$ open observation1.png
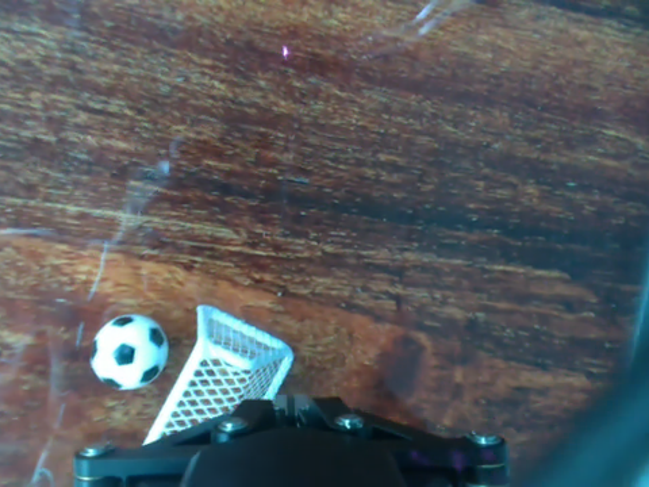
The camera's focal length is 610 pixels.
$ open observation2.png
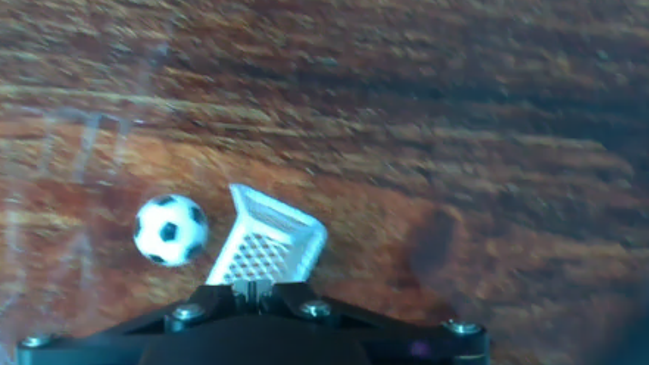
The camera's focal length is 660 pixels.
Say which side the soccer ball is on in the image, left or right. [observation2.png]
left

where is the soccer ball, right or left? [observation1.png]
left

